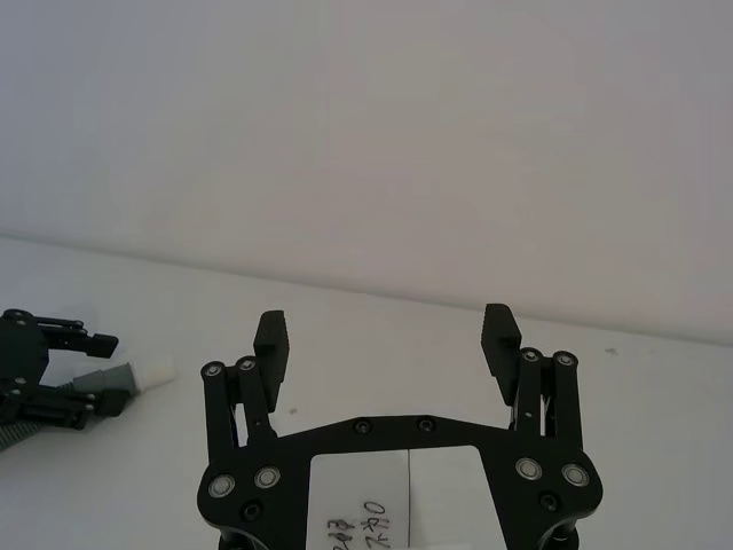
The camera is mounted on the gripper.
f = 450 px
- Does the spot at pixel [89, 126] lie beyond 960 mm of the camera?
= no
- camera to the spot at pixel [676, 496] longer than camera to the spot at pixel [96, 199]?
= no
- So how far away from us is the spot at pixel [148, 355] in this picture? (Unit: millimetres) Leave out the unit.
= 424
